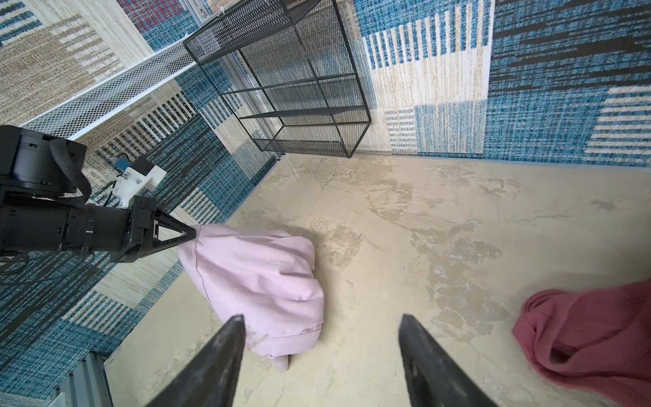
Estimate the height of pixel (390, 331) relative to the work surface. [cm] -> Roughly 0.0 cm.
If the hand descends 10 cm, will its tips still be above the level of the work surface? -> Yes.
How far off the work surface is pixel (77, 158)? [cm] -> Roughly 33.4 cm.
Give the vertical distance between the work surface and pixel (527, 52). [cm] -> Roughly 16.6 cm.
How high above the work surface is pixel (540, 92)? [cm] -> Roughly 10.4 cm.
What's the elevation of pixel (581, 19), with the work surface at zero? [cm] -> Roughly 19.4 cm.
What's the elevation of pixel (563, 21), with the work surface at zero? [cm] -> Roughly 19.5 cm.
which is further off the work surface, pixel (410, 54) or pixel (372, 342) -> Pixel (410, 54).
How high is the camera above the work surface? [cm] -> Roughly 36.3 cm.
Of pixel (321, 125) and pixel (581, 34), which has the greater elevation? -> Pixel (581, 34).
